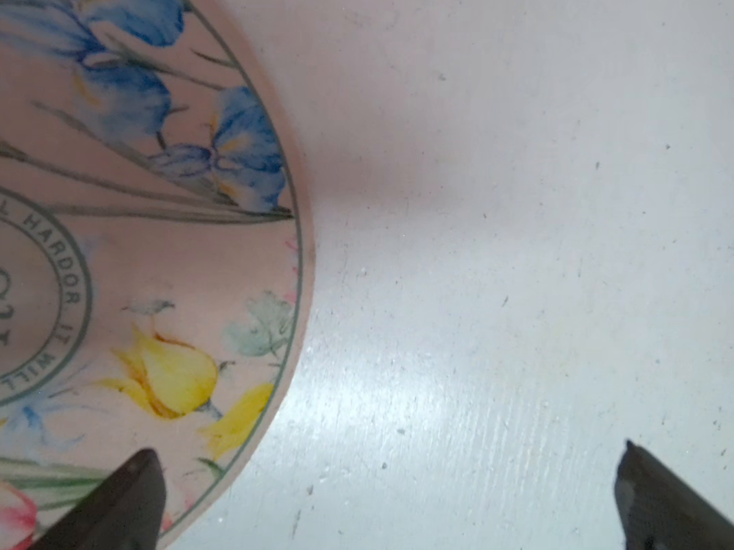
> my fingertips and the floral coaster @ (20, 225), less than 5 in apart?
yes
